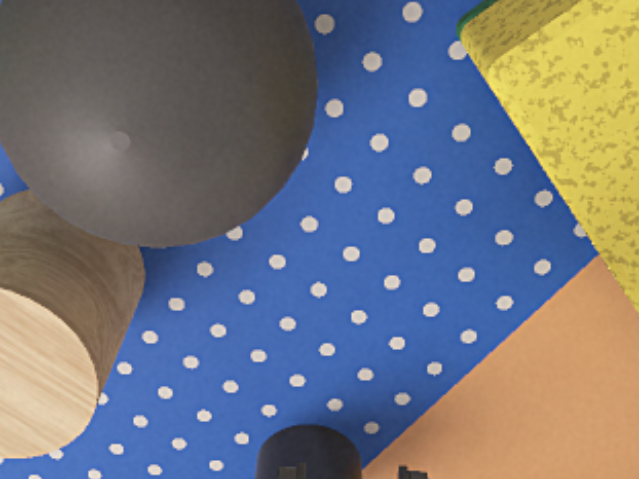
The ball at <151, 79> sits 110 mm from the camera.
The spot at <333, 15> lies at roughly 160 mm from the camera.
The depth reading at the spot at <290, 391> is 202 mm.
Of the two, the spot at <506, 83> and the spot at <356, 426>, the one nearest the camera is the spot at <506, 83>.
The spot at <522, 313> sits 191 mm from the camera.
